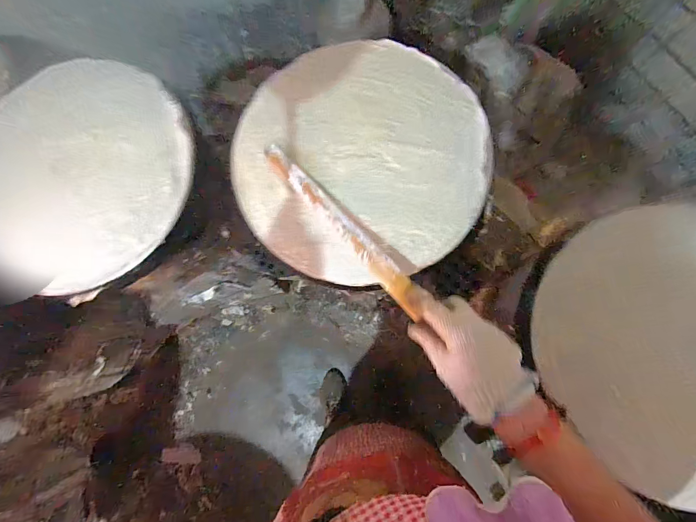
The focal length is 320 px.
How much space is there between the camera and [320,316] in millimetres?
1353

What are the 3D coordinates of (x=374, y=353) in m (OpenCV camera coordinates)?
(0.107, 0.370, 1.287)

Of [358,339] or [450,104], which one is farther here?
[358,339]

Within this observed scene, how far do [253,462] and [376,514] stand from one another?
1254 millimetres

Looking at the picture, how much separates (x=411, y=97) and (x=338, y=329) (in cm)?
100.6

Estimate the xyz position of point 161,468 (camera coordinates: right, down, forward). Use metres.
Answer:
(-0.718, 0.799, 1.245)

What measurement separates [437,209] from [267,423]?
1.25 meters

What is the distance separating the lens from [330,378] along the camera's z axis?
1.30 meters

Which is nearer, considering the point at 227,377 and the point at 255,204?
the point at 255,204

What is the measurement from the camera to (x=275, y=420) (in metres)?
1.34

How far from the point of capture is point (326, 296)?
134.9 cm

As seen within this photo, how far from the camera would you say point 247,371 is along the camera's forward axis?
1373 millimetres

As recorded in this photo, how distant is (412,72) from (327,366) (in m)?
1.11

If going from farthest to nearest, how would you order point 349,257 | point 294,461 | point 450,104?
point 294,461 > point 450,104 > point 349,257

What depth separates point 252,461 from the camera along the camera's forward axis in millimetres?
1324

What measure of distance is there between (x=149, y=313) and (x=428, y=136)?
96.4 cm

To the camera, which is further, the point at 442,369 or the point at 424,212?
the point at 424,212

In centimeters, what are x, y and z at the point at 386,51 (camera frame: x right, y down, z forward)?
(6.0, -33.0, 50.9)

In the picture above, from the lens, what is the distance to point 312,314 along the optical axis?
136.0 centimetres

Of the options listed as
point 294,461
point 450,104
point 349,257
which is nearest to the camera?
point 349,257

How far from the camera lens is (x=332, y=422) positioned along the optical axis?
1237mm

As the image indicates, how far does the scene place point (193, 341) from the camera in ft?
4.41

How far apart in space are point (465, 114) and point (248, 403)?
1.34 m
